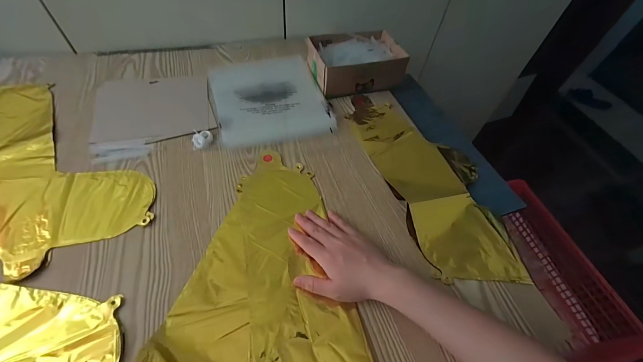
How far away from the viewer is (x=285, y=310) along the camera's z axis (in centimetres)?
34.0

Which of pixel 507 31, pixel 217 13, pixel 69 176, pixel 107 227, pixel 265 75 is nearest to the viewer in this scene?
pixel 107 227

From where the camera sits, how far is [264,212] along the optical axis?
0.422 metres

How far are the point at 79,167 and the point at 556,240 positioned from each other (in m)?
1.109

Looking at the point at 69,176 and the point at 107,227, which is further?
the point at 69,176

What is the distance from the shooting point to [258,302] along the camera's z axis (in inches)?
13.50

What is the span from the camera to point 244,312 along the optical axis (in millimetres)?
336

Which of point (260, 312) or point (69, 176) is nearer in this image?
point (260, 312)

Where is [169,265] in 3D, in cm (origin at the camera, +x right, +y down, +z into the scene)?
(-19.7, 11.0, 36.6)

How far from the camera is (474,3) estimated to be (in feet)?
3.613

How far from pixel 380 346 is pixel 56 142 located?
590 mm

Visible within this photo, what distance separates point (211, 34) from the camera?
69.8cm

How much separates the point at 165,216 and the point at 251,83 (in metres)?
0.327

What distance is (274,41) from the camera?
28.98 inches

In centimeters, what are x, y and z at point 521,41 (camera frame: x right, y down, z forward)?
(74.5, -52.1, 105.3)

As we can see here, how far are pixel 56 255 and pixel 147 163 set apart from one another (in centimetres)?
16.9

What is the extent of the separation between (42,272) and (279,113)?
1.347 ft

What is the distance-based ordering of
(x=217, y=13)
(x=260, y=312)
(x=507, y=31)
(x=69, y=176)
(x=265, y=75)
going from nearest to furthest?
(x=260, y=312), (x=69, y=176), (x=265, y=75), (x=217, y=13), (x=507, y=31)

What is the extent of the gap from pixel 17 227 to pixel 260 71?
0.475 m

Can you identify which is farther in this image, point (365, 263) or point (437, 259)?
point (437, 259)

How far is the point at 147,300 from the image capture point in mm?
340

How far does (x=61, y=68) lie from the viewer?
1.914 ft

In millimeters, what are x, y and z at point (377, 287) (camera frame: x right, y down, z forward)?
(65, 123, 329)
